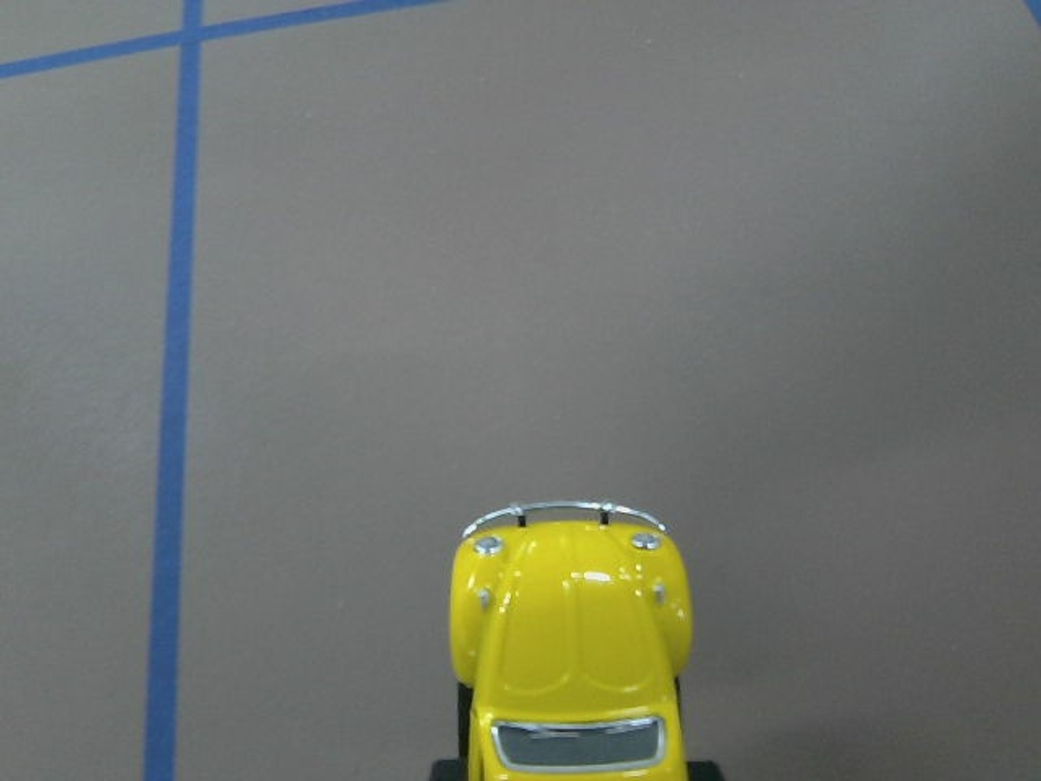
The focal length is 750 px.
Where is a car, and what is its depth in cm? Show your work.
Position in the image: (570, 614)
Edge pixels: (451, 641), (690, 641)
Apparent size = 690 − 451 = 239 px
Real size ≈ 4.6 cm
Distance from the camera = focal length × real size ÷ apparent size = 750 × 4.6 ÷ 239 = 14.4 cm
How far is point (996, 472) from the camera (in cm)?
26.0
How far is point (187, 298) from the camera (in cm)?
30.5
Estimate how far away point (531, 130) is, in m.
0.330
